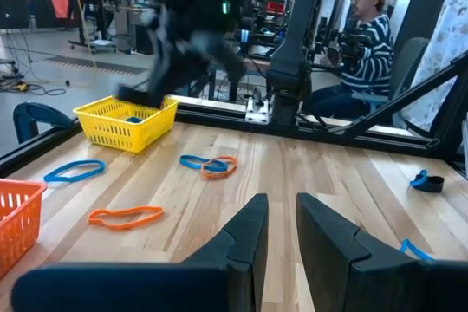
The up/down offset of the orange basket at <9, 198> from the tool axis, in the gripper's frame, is 0.07 meters down.
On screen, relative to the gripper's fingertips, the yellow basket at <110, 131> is higher.
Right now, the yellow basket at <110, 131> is 0.41 meters from the gripper tips.
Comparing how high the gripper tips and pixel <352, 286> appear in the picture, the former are higher.
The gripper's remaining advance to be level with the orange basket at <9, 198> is 0.13 meters.
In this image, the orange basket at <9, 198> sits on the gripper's left.
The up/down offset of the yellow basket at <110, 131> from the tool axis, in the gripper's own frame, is 0.05 meters down.
